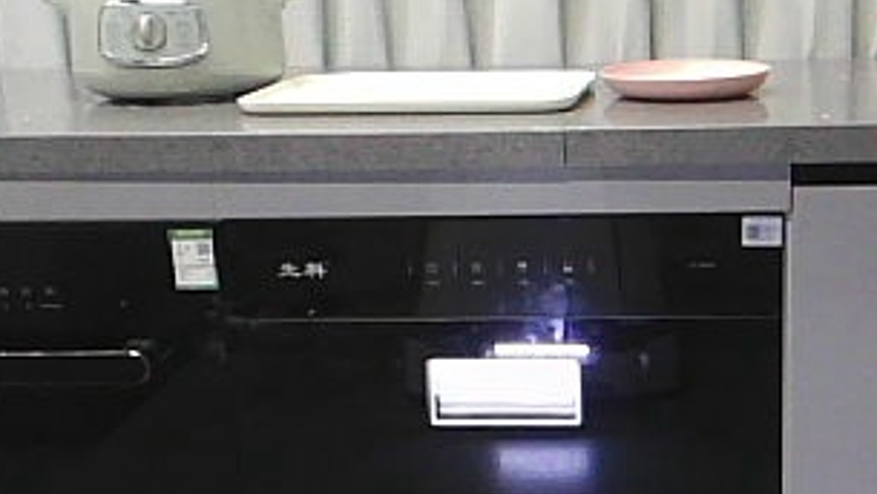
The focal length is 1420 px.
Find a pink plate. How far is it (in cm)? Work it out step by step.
Position in the image: (677, 78)
Edge pixels: (602, 78), (763, 78)
Apparent span = 763 - 602 = 161 px
True span ≈ 18.2 cm
Distance from the camera = focal length × true span / apparent span = 1420 × 18.2 / 161 = 160.5 cm
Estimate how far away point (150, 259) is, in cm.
149.9
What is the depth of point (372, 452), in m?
1.555
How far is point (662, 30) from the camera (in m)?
2.040
